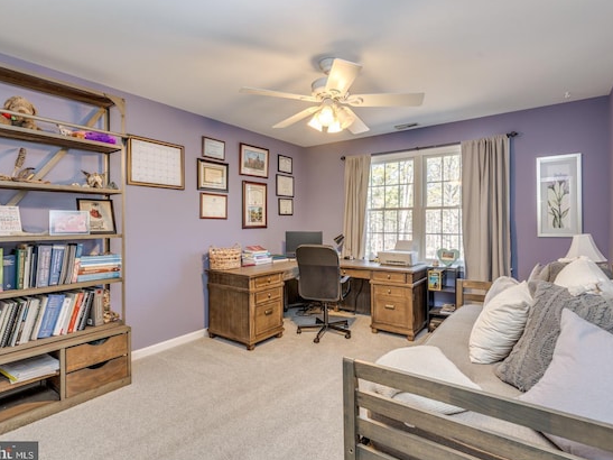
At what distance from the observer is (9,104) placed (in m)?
2.25

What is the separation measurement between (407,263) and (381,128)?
1.75m

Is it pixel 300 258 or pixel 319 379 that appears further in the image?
pixel 300 258

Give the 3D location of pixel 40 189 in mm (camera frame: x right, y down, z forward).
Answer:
(-1834, -284, 2359)

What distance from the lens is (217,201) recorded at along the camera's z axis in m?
3.89

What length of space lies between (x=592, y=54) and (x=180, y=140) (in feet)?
11.8

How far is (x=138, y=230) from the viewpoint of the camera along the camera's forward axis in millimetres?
3158

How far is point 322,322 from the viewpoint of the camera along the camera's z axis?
3.90 meters

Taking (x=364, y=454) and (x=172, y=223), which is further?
(x=172, y=223)

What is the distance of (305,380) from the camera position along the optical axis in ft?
8.58

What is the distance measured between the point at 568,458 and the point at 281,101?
315 cm

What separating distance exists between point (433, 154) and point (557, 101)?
1327mm

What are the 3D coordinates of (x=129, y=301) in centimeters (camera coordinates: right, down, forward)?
(-161, 65, 309)

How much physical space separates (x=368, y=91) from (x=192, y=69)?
1496 millimetres

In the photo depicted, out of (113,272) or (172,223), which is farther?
(172,223)

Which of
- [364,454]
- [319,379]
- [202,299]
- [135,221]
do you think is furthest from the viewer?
[202,299]

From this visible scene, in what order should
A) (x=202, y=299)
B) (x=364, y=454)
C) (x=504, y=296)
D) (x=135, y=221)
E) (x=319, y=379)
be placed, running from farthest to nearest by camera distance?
(x=202, y=299), (x=135, y=221), (x=319, y=379), (x=504, y=296), (x=364, y=454)

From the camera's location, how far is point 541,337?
1361 mm

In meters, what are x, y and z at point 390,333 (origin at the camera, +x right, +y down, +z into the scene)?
(0.95, 1.17, 3.69)

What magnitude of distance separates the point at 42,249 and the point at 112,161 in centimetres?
100

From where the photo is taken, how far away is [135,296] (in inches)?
123

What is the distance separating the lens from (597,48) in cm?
219

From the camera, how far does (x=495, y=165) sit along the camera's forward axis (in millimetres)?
3562
